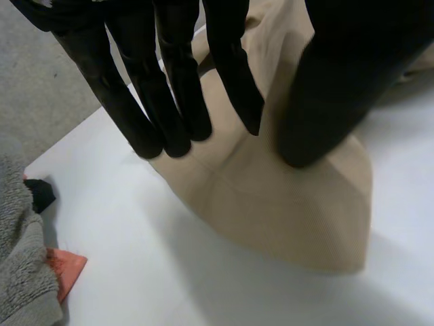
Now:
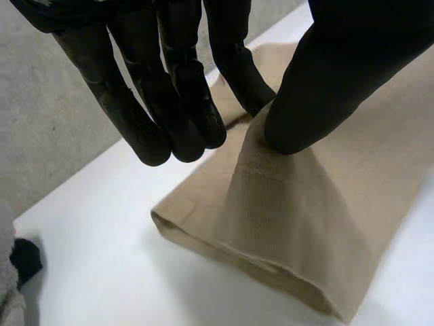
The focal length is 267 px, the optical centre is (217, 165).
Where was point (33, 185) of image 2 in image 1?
[40, 133]
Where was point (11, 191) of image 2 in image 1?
[19, 140]
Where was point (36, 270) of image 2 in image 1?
[50, 201]
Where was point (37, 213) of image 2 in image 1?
[46, 159]
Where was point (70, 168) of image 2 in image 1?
[75, 117]
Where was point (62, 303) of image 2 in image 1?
[78, 224]
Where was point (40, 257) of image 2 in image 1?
[53, 191]
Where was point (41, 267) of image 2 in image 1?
[55, 198]
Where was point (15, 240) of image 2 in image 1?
[28, 180]
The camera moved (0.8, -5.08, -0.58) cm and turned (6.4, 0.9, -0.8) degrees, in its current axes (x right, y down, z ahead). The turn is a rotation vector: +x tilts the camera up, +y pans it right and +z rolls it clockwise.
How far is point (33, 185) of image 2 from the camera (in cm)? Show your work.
Same point in image 1: (40, 133)
Lens distortion: small
With the camera's turn undone = (40, 133) rotated by (-6.4, -0.9, 0.8) degrees = (36, 160)
Disparity in y = 160 - 185 = -25 px
Pixels from centre = 160 - 165 = -5 px
Depth = (focal length * move down - pixels from centre * move ahead) / disparity = (267 * (-5.08) - (-5) * (-0.58)) / (-25) = (-1356.36 - 2.9) / (-25) = -1359.26 / (-25) = 54.4 cm
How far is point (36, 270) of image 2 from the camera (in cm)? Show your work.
Same point in image 1: (50, 201)
Lens distortion: small
With the camera's turn undone = (50, 201) rotated by (-6.4, -0.9, 0.8) degrees = (40, 230)
Disparity in y = 230 - 270 = -40 px
Pixels from centre = 230 - 165 = 65 px
Depth = (focal length * move down - pixels from centre * move ahead) / disparity = (267 * (-5.08) - 65 * (-0.58)) / (-40) = (-1356.36 - (-37.7)) / (-40) = -1318.66 / (-40) = 33.0 cm
